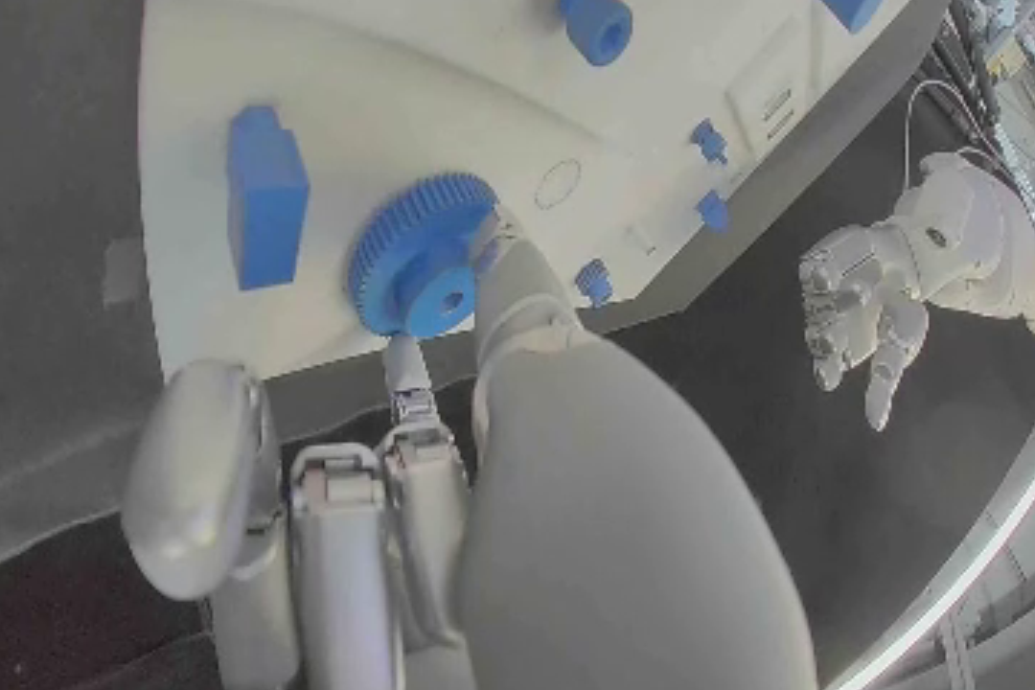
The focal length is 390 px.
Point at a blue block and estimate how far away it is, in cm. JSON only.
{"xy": [268, 188], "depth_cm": 5.4}
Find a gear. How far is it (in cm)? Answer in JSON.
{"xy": [426, 257], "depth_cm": 11.5}
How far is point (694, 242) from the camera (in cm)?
37.5
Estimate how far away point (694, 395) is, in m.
0.982
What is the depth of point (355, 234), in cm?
11.0
